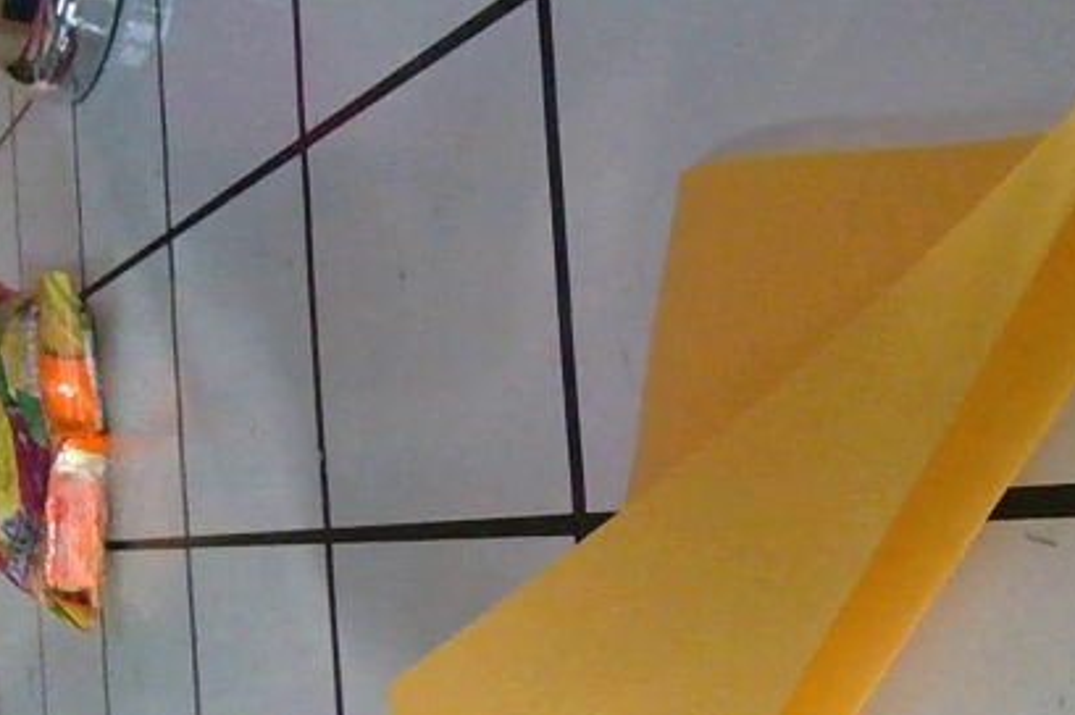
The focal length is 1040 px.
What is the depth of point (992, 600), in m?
0.13
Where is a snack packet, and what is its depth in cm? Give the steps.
Pixel: (30, 400)
Edges: (32, 290), (32, 592)
Size in the image = 592 − 290 = 302 px
True size ≈ 11.3 cm
Distance from the camera = focal length × true size ÷ size in the image = 1040 × 11.3 ÷ 302 = 38.9 cm
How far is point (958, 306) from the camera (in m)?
0.11
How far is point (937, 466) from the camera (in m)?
0.13
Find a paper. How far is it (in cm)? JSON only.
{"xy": [981, 251], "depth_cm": 10.8}
